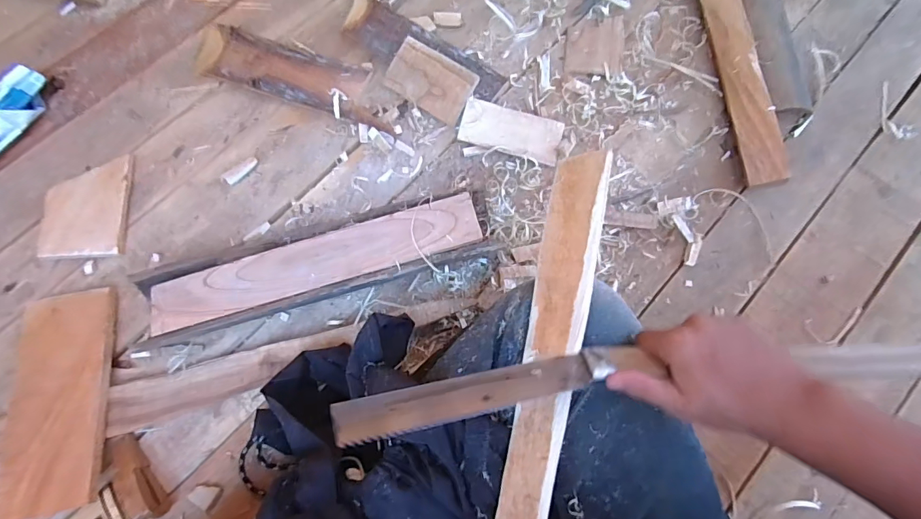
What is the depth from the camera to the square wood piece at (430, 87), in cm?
62.9
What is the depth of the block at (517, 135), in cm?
61.7
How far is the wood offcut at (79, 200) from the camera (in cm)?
57.6
